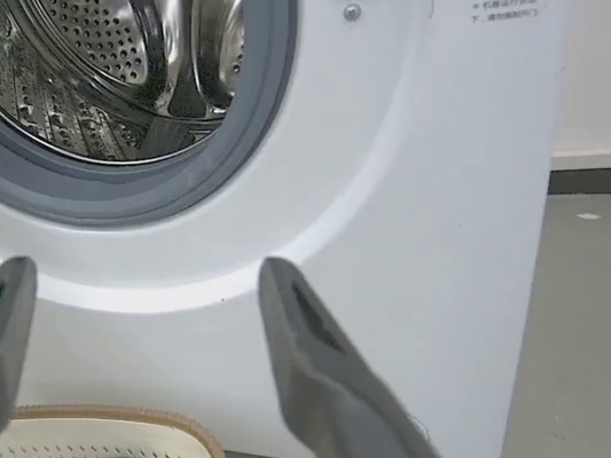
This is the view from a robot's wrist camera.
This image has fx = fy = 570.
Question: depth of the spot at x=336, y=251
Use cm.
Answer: Maybe 41.5 centimeters.

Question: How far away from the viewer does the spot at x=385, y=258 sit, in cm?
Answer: It's 41.3 centimeters away.

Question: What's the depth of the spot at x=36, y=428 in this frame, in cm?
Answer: Close to 49.8 centimeters.

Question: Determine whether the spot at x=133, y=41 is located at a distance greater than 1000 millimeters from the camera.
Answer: no

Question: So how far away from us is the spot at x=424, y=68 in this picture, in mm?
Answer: Approximately 335 millimeters.

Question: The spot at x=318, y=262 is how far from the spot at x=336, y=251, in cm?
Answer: They're about 1.6 centimeters apart.

